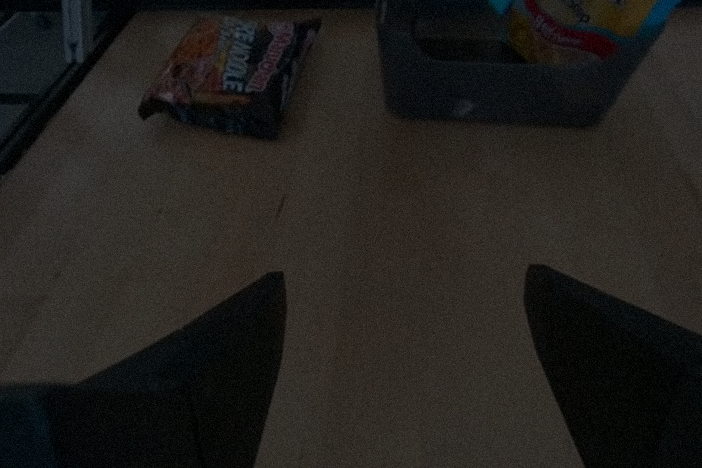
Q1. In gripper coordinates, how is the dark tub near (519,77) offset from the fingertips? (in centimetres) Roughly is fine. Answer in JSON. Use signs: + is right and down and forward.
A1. {"right_cm": 11, "down_cm": -4, "forward_cm": 24}

